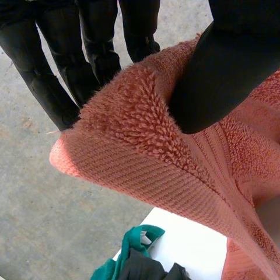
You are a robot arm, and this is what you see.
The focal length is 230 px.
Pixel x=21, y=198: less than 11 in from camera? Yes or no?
No.

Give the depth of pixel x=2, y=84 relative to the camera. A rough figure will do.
It's roughly 56 cm from the lens.

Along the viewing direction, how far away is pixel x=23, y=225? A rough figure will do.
57 cm.

